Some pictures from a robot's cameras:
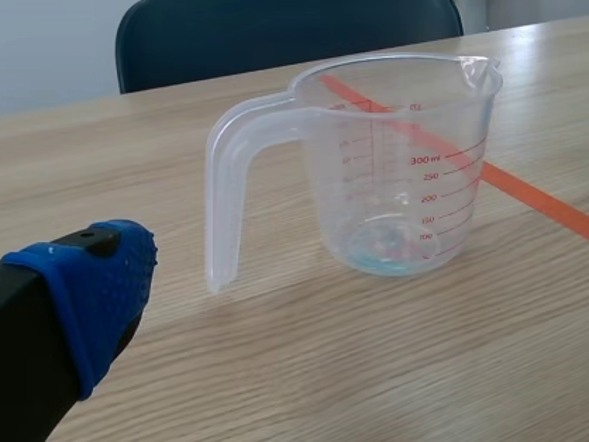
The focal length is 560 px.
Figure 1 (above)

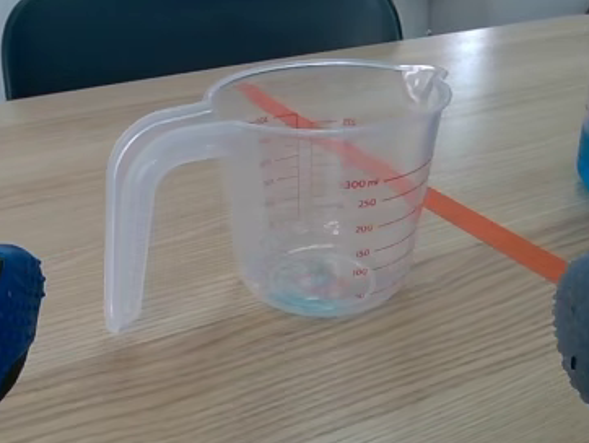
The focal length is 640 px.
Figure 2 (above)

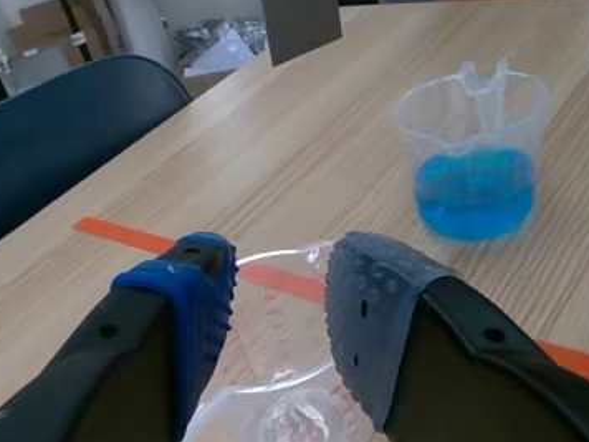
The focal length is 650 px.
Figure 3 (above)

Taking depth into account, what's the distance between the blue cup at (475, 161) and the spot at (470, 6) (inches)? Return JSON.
{"estimate_in": 19.4}
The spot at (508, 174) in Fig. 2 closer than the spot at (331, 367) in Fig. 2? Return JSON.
{"estimate": false}
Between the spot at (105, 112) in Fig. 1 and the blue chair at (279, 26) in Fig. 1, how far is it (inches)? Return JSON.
{"estimate_in": 10.5}
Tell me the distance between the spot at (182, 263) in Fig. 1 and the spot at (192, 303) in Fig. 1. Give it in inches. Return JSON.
{"estimate_in": 1.5}
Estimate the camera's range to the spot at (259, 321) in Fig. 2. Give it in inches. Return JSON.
{"estimate_in": 10.6}
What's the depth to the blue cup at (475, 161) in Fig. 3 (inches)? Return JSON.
{"estimate_in": 15.9}
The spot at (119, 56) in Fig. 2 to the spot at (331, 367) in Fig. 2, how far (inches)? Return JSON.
{"estimate_in": 20.6}
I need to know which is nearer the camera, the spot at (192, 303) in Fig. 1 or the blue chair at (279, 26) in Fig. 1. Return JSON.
{"estimate": "spot at (192, 303) in Fig. 1"}
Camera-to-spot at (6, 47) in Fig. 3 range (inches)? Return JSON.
{"estimate_in": 89.7}
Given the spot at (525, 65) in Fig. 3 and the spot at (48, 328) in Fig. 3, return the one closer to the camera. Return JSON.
{"estimate": "spot at (48, 328) in Fig. 3"}
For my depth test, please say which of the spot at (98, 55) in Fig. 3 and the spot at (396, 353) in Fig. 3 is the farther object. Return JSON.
{"estimate": "spot at (98, 55) in Fig. 3"}
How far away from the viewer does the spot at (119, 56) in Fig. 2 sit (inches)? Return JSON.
{"estimate_in": 26.5}
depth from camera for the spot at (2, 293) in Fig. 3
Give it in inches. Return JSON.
{"estimate_in": 20.6}
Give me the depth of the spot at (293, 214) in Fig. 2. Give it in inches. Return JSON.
{"estimate_in": 9.4}
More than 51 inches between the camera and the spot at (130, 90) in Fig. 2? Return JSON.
{"estimate": false}
